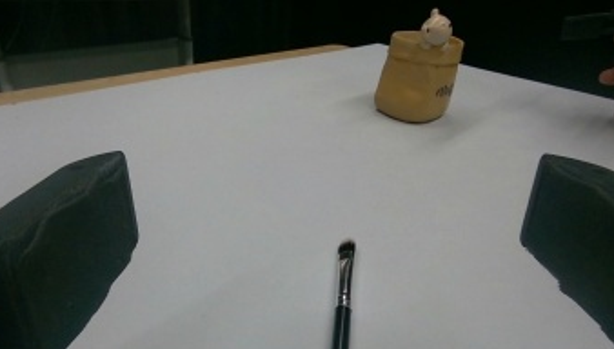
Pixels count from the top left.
**Question:** Which object has the greater depth, the point at <182, 29> or the point at <571, 308>? Answer in JSON.
**Answer:** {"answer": "point at <182, 29>"}

**Question:** Is it the point at <438, 200> or the point at <113, 257> that's closer to the camera? Answer in JSON.
**Answer:** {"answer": "point at <113, 257>"}

**Question:** Where along the depth axis is the point at <480, 169>, counting from the camera? Give it in inches. Answer in JSON.
**Answer:** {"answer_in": 13.1}

**Question:** Depth to the point at <578, 271>, please. Give it in inches. Answer in JSON.
**Answer:** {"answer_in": 3.0}

**Question:** Guess how far the point at <180, 271> is from the lens. Give it in inches. Answer in JSON.
**Answer:** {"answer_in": 8.0}

**Question:** What is the Euclidean distance between the point at <438, 200> and the point at <113, 257>? Give it in inches. Answer in JSON.
**Answer:** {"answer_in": 9.7}

**Question:** How much distance lies between the point at <180, 271> and the point at <571, 308>, point to point? Give it in inches. Answer in JSON.
**Answer:** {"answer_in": 8.0}

